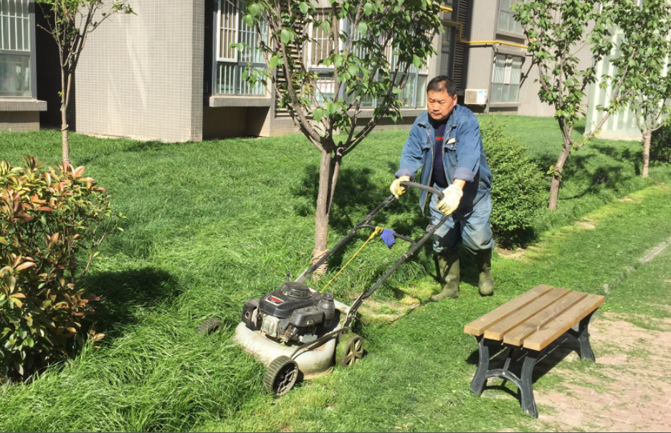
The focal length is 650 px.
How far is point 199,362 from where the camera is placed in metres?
4.14

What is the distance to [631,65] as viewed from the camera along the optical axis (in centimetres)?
988

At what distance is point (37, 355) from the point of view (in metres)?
4.00

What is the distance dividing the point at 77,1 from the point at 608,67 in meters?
16.4

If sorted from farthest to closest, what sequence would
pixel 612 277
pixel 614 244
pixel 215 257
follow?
1. pixel 614 244
2. pixel 612 277
3. pixel 215 257

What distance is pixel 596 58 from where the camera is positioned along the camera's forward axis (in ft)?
33.1

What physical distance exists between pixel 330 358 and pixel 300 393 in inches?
15.0

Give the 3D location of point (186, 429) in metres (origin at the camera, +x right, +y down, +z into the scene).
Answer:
(-0.86, 1.22, 3.74)

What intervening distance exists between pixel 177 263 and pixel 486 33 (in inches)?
959

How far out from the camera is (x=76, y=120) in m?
14.8

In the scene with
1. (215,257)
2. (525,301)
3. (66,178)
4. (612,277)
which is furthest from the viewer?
(612,277)

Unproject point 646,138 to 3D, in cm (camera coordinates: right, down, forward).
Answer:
(681, -170, 1429)

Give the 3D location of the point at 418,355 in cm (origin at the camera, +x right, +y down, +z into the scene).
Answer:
(62, 104, 489)

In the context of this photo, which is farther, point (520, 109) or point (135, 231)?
point (520, 109)

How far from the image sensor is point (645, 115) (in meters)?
13.9

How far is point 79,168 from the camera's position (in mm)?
4027

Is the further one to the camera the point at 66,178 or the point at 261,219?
the point at 261,219

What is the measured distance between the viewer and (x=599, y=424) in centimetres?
399

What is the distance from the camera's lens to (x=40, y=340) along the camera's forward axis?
12.6 ft

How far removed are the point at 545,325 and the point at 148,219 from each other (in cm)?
431

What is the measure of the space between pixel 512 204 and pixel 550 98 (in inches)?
104

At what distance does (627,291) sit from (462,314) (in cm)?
210

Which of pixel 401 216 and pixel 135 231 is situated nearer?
pixel 135 231
